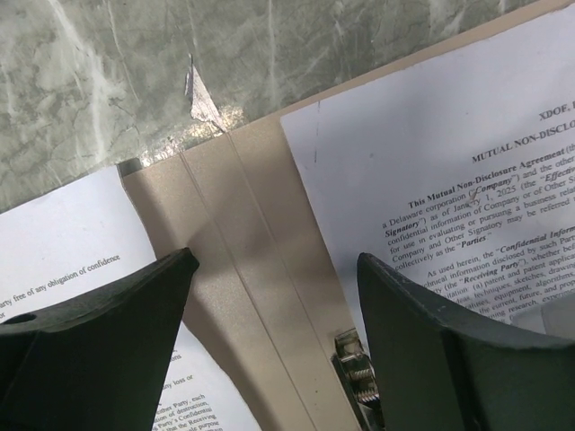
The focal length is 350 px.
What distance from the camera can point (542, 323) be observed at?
0.165 meters

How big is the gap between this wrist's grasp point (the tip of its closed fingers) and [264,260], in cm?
0.6

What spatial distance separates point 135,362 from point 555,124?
17.3 cm

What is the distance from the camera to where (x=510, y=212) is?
0.149 metres

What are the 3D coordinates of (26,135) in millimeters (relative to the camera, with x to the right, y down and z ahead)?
(-102, -33, 137)

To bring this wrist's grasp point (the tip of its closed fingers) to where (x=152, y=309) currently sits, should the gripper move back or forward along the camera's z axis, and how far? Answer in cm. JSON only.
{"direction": "back", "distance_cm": 4.1}

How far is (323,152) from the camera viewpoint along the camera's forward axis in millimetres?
140

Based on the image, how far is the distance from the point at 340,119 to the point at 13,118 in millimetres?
127

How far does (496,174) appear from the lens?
0.144 meters

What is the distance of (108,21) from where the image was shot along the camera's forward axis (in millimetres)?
126

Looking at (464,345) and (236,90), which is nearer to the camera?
(464,345)

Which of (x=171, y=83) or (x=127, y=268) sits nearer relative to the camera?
(x=171, y=83)

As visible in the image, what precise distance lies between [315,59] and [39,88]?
0.105 metres

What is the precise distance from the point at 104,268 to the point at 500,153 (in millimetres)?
174

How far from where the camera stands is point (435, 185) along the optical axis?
0.475ft

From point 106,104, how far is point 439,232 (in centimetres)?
14.5

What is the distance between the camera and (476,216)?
0.149m

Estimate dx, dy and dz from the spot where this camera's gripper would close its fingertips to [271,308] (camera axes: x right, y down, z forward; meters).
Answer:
(-0.001, 0.024, 0.012)

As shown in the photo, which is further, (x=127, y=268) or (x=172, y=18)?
(x=127, y=268)

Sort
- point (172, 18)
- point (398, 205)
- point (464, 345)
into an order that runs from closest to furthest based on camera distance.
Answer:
point (464, 345) → point (172, 18) → point (398, 205)

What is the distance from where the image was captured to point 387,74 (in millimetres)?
133

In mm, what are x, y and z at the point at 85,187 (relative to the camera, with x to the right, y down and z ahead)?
(-82, -12, 142)

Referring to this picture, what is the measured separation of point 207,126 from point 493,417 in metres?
0.124

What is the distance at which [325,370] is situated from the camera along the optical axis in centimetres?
17.2

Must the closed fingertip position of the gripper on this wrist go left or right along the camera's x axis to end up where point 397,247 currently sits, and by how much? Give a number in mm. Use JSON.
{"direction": "right", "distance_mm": 54}

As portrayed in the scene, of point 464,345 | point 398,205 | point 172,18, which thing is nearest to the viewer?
point 464,345

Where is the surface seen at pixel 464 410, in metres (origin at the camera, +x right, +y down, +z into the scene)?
(0.033, 0.035, 0.064)
